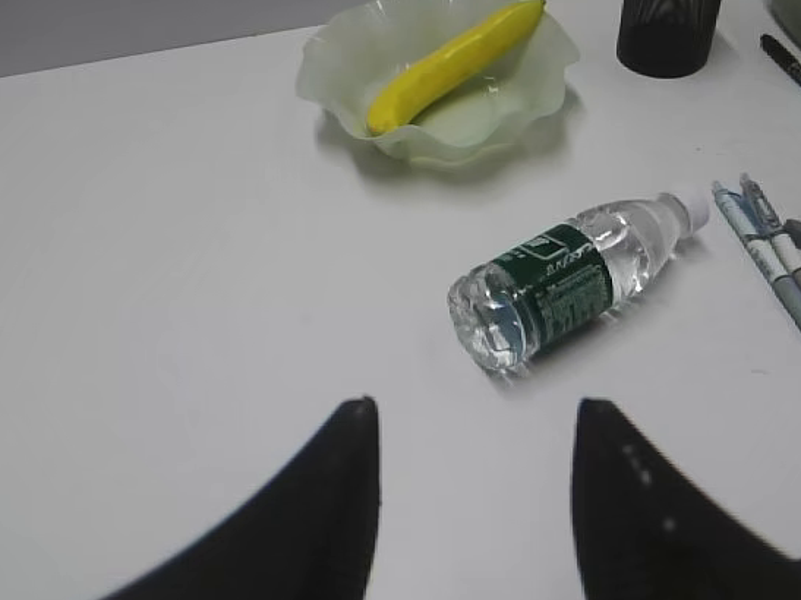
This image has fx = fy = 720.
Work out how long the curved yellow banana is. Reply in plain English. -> Around 17.4 cm, longest side.
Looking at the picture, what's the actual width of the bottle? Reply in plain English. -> Maybe 5.4 cm.
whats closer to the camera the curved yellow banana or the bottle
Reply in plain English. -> The bottle sits closer.
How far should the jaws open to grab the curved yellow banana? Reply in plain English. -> 3.1 cm wide.
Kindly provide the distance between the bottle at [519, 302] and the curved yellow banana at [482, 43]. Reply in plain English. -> Approximately 27.1 cm.
